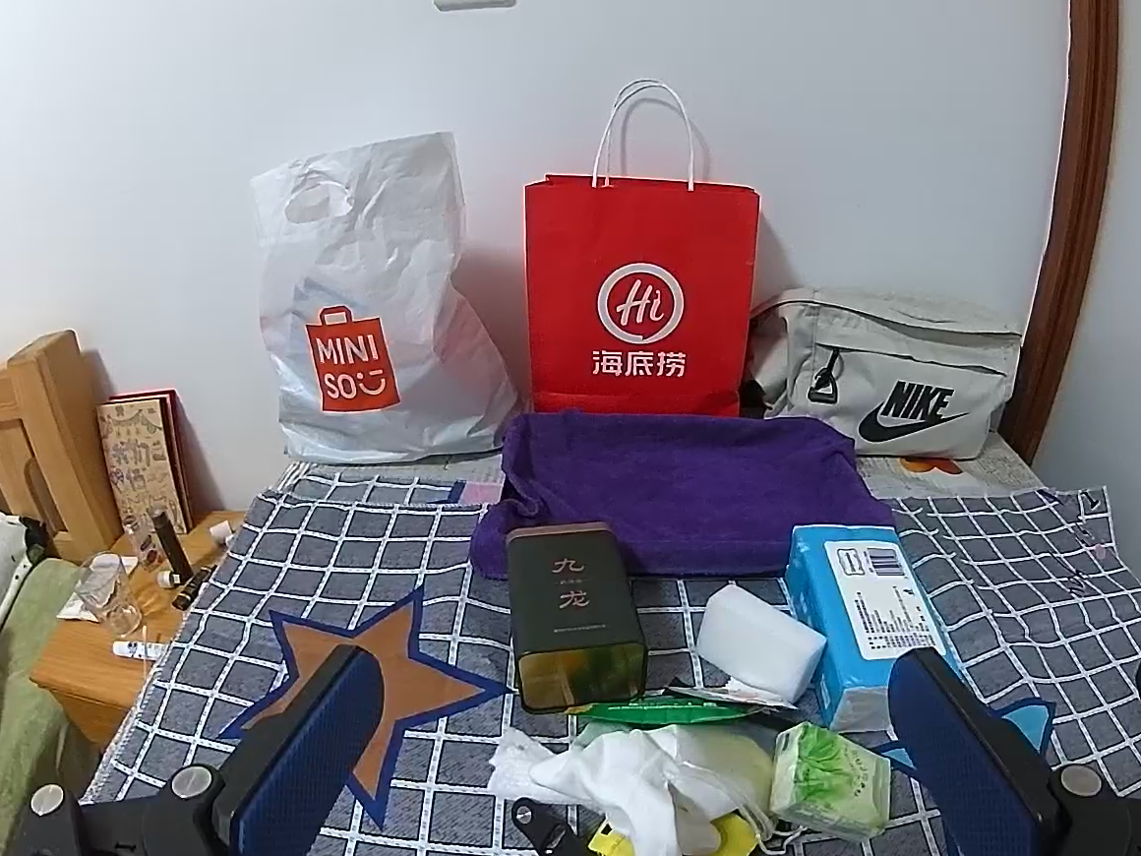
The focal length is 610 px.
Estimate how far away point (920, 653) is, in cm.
9.9
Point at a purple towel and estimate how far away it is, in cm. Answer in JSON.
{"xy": [693, 494], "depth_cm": 58.4}
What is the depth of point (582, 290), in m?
0.578
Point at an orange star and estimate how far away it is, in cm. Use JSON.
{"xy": [426, 690], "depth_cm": 37.3}
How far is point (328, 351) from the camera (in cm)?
50.2
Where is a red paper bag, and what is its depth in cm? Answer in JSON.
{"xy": [638, 273], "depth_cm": 57.0}
